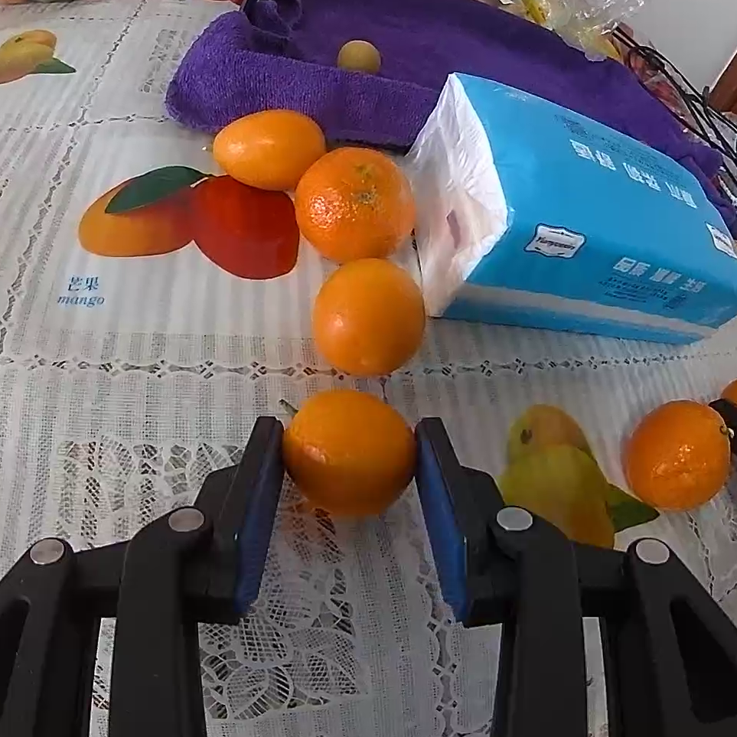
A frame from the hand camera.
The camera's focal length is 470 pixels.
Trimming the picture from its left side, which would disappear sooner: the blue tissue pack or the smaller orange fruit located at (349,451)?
the smaller orange fruit
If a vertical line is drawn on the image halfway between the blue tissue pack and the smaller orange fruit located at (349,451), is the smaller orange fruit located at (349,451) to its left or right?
left
